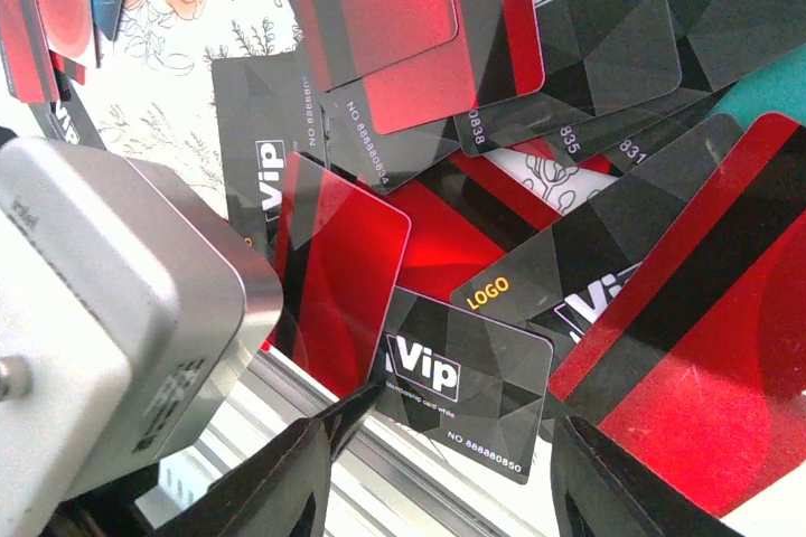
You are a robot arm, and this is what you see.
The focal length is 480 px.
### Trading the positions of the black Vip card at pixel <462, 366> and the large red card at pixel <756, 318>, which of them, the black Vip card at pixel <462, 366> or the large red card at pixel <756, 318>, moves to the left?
the large red card

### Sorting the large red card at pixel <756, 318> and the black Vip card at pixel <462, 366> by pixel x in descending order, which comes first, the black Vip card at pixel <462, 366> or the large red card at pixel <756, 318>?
the large red card

